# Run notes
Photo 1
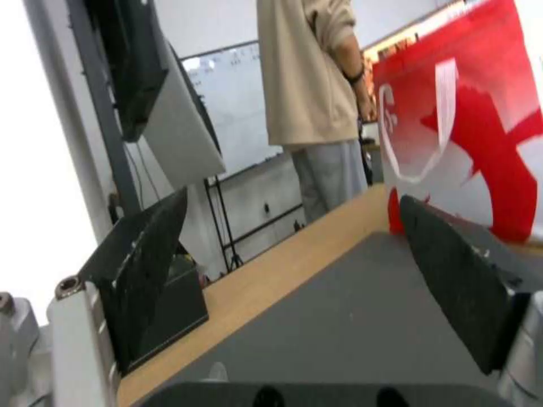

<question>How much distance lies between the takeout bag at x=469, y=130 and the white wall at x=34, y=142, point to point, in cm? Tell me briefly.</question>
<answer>~79.3 centimeters</answer>
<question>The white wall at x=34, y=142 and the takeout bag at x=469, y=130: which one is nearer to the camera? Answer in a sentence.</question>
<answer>I'd say the takeout bag.</answer>
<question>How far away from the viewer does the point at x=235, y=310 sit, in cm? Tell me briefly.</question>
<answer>Looks like 56.0 centimeters.</answer>
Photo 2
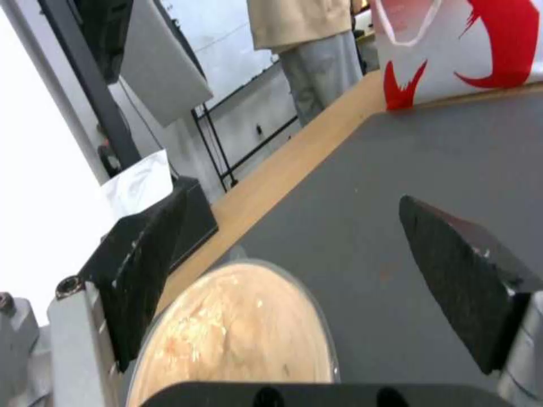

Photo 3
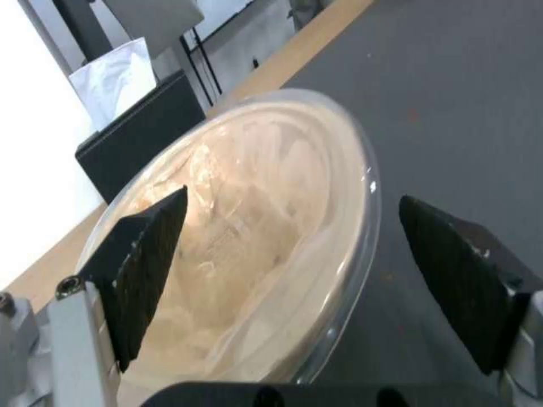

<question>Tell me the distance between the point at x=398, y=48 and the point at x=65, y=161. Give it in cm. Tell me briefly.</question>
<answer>Roughly 60.8 centimeters.</answer>
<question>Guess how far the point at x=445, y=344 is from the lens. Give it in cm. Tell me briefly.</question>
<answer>Looks like 11.7 centimeters.</answer>
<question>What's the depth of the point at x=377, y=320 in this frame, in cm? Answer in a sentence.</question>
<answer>The point at x=377, y=320 sits about 13.7 centimeters away.</answer>
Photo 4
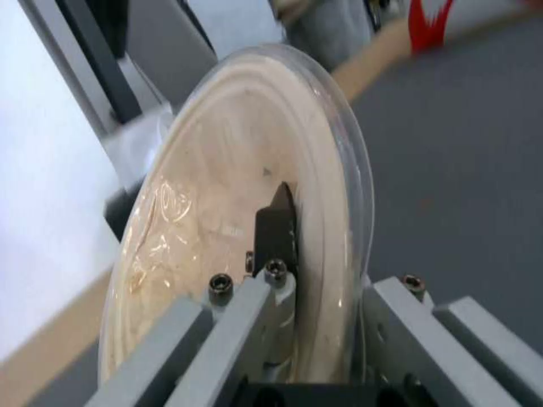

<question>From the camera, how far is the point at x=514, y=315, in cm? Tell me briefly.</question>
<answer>15.0 centimeters from the camera.</answer>
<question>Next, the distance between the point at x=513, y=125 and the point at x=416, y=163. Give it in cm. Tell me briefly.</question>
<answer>roughly 8.3 centimeters</answer>
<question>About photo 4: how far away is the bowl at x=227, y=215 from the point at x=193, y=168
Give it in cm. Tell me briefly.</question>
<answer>3.9 centimeters</answer>
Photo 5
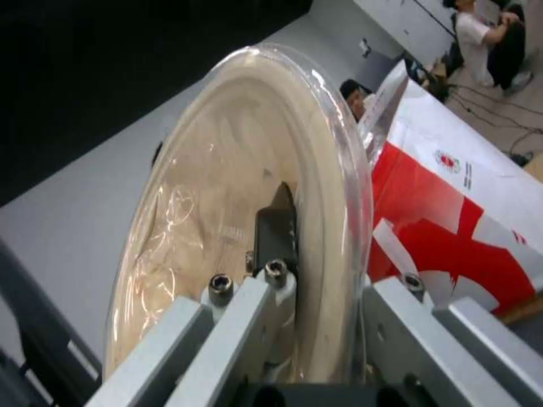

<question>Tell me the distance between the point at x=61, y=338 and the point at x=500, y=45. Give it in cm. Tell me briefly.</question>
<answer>379.3 centimeters</answer>
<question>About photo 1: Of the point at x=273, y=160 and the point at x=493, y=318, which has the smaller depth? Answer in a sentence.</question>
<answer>It's the point at x=493, y=318.</answer>
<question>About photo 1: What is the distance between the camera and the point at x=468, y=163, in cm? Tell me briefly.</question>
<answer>42.9 centimeters, roughly.</answer>
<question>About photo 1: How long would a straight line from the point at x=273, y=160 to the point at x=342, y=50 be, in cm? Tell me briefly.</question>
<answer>Roughly 219.3 centimeters in a straight line.</answer>
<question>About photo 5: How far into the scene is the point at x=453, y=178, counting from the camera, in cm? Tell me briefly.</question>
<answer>Depth: 41.8 centimeters.</answer>
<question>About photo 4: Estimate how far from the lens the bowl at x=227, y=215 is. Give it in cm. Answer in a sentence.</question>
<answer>I'd estimate 18.1 centimeters.</answer>
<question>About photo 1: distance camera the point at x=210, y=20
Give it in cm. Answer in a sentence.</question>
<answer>That's 294.6 centimeters.</answer>
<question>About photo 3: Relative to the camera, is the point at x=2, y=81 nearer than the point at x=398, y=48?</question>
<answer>nope</answer>
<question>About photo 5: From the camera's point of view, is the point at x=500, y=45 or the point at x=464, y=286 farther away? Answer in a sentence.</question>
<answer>The point at x=500, y=45 is deeper.</answer>
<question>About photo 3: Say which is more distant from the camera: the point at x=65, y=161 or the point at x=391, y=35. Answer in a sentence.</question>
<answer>I'd go with the point at x=65, y=161.</answer>
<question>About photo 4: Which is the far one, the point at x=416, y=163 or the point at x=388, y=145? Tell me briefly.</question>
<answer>the point at x=388, y=145</answer>
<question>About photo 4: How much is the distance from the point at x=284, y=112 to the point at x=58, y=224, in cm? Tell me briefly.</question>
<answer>~61.3 centimeters</answer>
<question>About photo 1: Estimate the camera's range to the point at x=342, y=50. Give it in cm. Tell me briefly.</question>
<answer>Depth: 106.4 centimeters.</answer>
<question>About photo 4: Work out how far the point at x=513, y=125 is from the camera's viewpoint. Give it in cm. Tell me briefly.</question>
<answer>25.3 centimeters.</answer>
